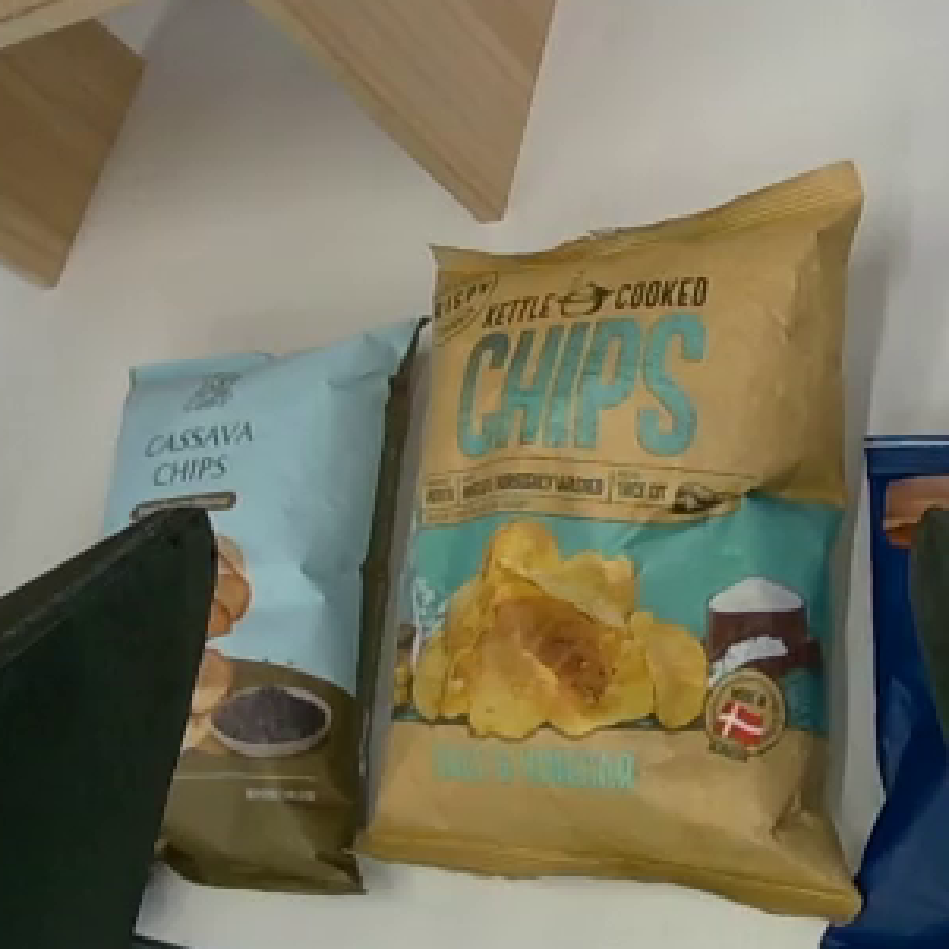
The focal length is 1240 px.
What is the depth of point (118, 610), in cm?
11.8
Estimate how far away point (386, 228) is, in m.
0.71
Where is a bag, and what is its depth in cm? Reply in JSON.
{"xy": [616, 644], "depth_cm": 44.3}
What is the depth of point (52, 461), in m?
0.77
